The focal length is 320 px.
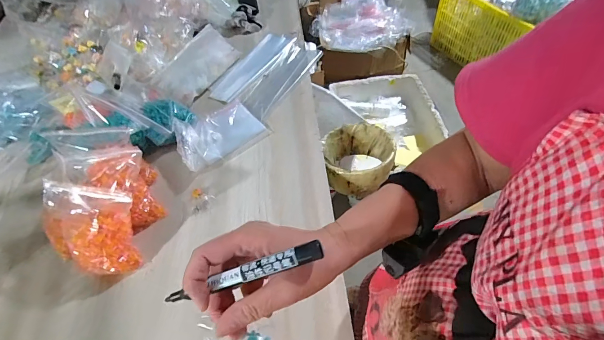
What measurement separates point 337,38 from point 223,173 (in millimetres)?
1261

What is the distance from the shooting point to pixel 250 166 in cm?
71.1

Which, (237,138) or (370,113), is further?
(370,113)

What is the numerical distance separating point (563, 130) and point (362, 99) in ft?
4.66

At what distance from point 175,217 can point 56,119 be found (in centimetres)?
43.8

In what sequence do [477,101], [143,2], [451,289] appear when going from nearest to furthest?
1. [477,101]
2. [451,289]
3. [143,2]

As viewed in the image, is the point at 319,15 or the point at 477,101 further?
the point at 319,15

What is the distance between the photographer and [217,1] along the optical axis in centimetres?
93.5

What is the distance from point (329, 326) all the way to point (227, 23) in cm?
90.0

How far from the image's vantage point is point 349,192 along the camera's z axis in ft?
2.44

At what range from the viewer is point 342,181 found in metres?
0.72

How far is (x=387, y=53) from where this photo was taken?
1699 mm

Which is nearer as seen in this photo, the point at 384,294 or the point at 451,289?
the point at 451,289

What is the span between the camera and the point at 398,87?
1520 millimetres

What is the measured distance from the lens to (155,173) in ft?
2.31

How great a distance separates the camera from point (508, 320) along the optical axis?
0.19m

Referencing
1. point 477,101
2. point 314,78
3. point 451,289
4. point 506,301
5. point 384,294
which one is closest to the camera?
point 506,301

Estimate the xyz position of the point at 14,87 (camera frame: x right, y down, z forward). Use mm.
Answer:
(-791, -226, 878)

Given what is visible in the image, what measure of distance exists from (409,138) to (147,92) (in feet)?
3.52

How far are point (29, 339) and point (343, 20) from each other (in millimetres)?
1793

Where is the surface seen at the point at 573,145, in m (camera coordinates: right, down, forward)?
(0.154, -0.014, 0.181)

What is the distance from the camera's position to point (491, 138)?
0.28m

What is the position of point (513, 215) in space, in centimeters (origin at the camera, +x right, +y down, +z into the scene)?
(14.0, 3.0, 21.2)
